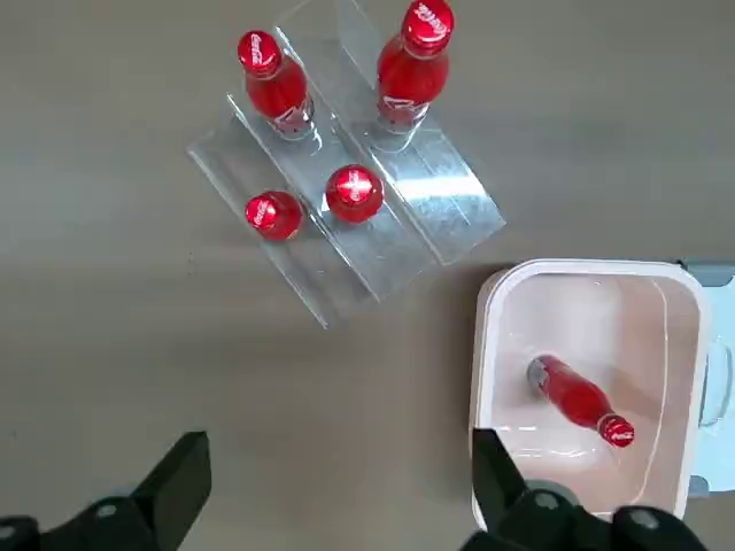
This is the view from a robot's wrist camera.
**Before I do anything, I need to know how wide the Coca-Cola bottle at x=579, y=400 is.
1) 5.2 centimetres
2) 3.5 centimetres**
1)

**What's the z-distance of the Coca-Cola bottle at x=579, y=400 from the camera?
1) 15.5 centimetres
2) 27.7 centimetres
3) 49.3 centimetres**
3)

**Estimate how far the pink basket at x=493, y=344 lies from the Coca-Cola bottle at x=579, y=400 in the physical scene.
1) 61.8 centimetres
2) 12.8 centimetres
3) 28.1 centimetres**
2)

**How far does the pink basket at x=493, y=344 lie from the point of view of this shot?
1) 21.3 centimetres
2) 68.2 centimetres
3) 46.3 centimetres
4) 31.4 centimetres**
3)

